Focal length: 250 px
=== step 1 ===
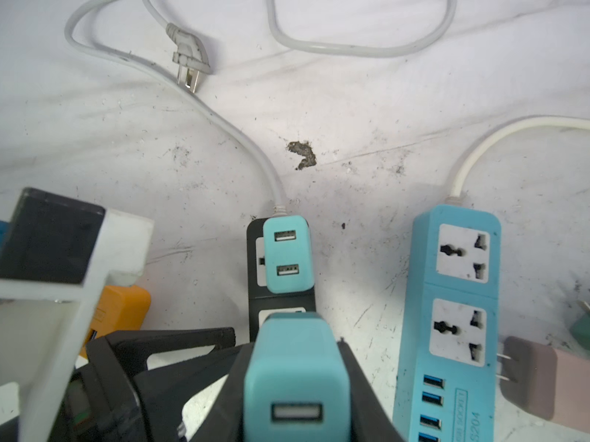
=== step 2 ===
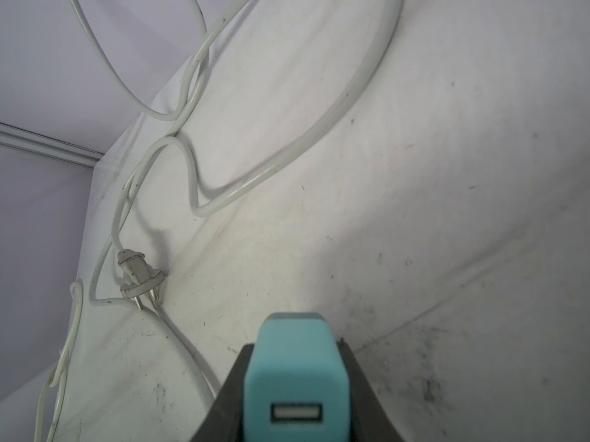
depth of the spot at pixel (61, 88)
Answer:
roughly 36.0 centimetres
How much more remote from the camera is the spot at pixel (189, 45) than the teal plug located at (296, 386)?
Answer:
roughly 22.3 centimetres
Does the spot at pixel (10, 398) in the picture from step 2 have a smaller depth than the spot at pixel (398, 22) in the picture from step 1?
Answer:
no
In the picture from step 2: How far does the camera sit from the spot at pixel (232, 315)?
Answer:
roughly 16.0 centimetres
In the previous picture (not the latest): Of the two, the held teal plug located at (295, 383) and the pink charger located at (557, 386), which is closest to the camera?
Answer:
the held teal plug
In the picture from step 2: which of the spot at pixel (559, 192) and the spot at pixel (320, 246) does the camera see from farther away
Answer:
the spot at pixel (320, 246)
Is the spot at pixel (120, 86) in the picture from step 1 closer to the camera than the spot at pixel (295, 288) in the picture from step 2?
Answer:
no
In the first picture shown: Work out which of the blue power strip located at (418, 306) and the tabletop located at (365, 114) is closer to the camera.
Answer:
the blue power strip
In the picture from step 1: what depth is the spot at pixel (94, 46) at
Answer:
roughly 28.4 centimetres
